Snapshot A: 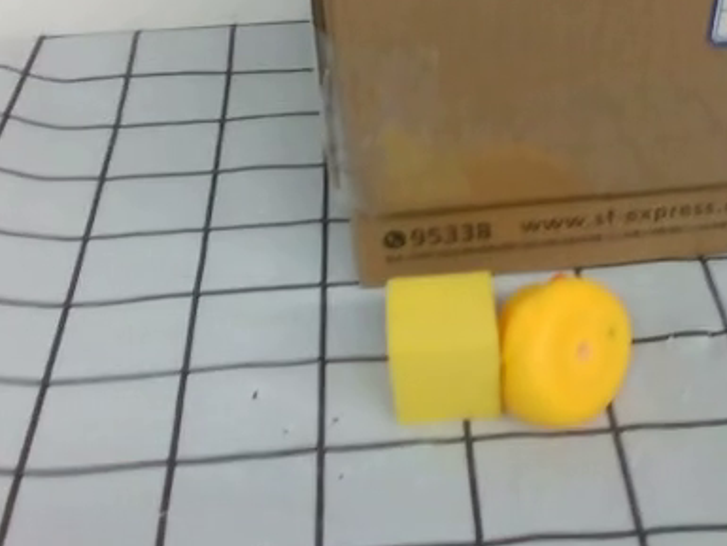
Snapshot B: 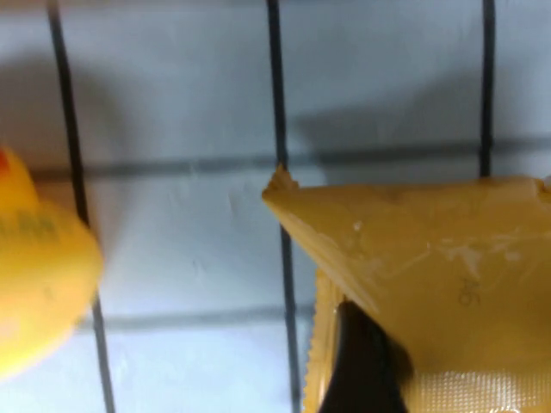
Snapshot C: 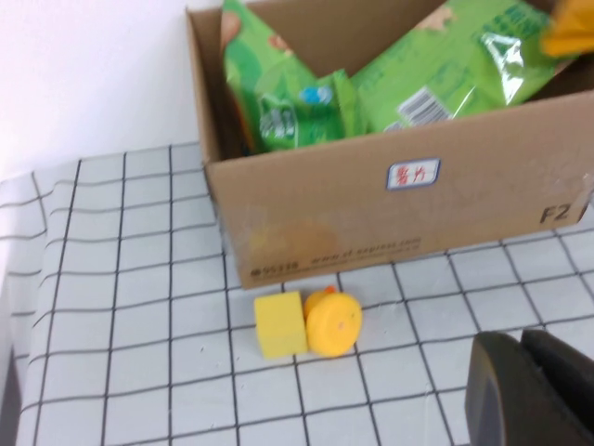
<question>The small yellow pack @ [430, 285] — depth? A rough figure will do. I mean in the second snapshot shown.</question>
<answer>4 in</answer>
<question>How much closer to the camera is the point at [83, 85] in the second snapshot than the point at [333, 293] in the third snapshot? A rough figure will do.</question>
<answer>12 in</answer>
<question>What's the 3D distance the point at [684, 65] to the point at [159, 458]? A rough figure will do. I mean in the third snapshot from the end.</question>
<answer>8 in</answer>
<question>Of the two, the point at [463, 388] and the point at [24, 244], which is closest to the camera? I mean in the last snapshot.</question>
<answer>the point at [463, 388]</answer>
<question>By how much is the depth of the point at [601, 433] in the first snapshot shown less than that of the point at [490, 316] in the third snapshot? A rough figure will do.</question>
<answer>3 in</answer>
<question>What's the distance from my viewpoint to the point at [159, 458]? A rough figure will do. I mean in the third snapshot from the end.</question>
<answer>15 in</answer>
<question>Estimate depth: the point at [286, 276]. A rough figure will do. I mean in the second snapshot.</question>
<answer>5 in</answer>
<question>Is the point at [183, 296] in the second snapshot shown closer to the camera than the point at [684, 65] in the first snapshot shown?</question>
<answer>yes</answer>
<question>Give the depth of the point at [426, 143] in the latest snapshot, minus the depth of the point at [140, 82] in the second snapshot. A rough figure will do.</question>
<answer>10 in</answer>
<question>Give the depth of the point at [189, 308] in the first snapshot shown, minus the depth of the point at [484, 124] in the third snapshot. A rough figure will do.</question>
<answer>2 in</answer>
